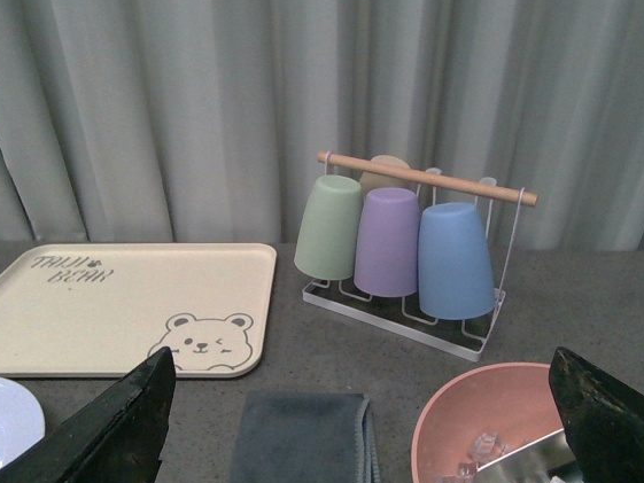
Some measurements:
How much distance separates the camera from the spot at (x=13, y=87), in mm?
598 mm
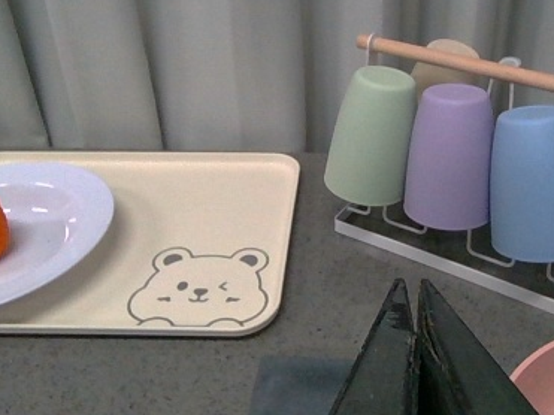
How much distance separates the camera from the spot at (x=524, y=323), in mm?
469 mm
